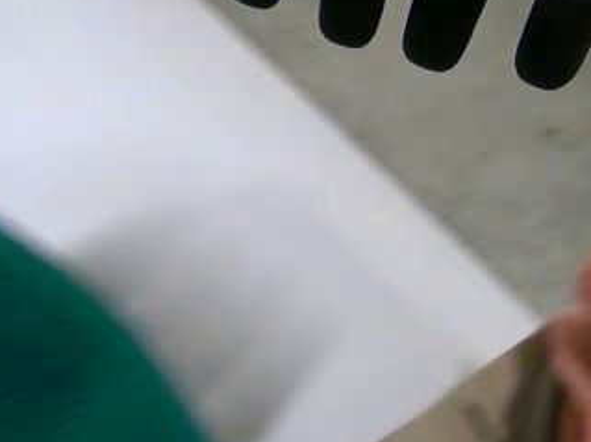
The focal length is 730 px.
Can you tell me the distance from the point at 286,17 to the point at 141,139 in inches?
11.27

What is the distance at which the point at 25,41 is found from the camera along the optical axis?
333mm

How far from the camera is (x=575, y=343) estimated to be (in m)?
0.28

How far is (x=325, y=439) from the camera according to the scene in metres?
0.27

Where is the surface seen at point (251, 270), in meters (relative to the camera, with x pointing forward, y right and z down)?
(0.322, -0.020, 0.022)

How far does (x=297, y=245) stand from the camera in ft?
1.23

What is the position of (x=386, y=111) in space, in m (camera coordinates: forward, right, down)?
(0.585, 0.071, -0.086)

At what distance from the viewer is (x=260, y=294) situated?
313mm

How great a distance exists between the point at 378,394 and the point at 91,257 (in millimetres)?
141

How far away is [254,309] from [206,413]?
0.07 meters

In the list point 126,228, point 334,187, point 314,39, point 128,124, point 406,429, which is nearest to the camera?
point 406,429

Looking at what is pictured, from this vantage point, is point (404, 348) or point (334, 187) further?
point (334, 187)

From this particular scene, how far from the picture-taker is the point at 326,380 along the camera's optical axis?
29.9 centimetres

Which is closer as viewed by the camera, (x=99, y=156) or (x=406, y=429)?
(x=406, y=429)

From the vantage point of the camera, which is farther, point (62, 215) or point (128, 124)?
point (128, 124)

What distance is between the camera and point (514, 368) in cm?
30.1

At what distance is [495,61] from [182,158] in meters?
0.29

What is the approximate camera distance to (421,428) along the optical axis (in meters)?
0.22

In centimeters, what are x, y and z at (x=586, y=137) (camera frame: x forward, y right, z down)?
(54.5, 21.0, -6.0)

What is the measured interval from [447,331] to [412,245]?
90mm

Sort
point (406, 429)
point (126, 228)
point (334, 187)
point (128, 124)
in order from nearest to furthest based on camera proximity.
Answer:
point (406, 429), point (126, 228), point (128, 124), point (334, 187)

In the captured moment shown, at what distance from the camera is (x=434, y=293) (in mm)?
461

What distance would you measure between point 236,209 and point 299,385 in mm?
106
